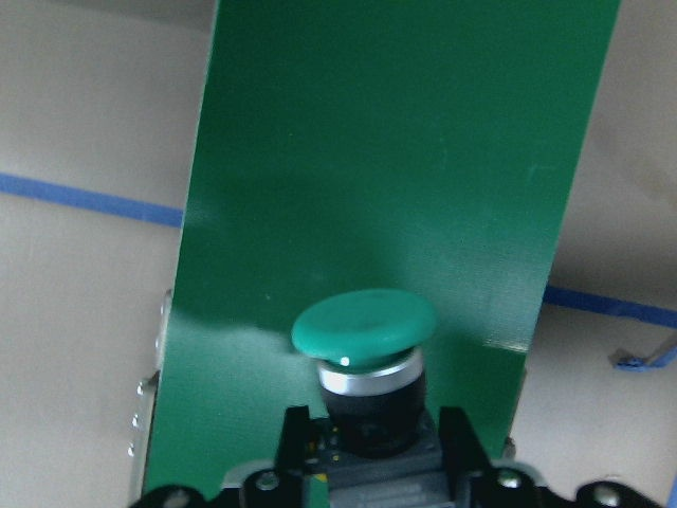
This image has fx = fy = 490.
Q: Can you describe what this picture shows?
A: A black gripper is at a push button with a rounded green cap, a silver ring and a black body, above a flat green panel on a greyish surface marked with blue tape.
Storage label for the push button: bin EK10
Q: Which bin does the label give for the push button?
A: The label gives bin EK10.
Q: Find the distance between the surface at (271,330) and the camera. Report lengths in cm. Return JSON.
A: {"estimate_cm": 18.8}
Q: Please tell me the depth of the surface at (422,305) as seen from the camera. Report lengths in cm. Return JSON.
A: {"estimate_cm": 15.6}
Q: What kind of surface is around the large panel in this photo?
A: It is a plain greyish surface with strips of blue tape on it.
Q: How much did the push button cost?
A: The photo can't tell me that.
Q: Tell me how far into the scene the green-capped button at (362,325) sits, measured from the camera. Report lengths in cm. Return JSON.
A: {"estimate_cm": 14.5}
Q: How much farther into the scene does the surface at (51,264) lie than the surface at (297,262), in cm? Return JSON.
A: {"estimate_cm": 7.5}
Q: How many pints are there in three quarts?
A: There are six pints in three quarts.
